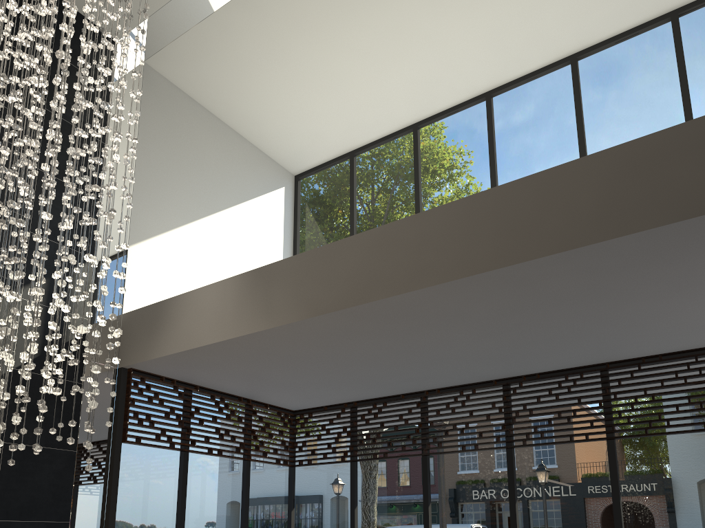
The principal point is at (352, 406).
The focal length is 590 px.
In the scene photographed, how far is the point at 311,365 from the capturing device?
16.7 ft

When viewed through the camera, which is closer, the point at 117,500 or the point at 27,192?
the point at 27,192

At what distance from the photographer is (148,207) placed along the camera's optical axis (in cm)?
566

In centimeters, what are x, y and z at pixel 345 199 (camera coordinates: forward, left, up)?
(714, 8, 250)

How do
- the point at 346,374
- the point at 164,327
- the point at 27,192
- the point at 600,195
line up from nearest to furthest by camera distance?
the point at 600,195, the point at 27,192, the point at 164,327, the point at 346,374

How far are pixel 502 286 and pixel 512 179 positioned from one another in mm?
2976

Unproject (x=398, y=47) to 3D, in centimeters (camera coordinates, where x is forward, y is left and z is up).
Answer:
(567, -44, 344)

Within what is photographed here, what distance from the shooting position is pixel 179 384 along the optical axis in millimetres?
5629

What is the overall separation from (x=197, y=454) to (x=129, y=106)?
11.1 feet

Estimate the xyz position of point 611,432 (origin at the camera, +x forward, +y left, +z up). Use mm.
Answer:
(4901, -2140, -212)

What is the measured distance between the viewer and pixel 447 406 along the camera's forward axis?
19.1 feet

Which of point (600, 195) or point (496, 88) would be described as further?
point (496, 88)

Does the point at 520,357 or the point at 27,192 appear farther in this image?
the point at 520,357

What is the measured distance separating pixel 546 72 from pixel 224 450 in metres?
4.96

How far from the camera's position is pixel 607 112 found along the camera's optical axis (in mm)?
5486

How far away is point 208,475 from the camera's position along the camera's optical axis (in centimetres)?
586

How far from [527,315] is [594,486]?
1853 millimetres

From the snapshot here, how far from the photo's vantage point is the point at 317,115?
6598 mm

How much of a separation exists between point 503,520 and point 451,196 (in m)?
3.41

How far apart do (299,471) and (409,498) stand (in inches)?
57.7

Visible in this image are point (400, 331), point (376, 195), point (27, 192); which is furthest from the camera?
point (376, 195)

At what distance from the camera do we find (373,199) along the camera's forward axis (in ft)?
22.6

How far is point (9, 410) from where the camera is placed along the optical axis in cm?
437
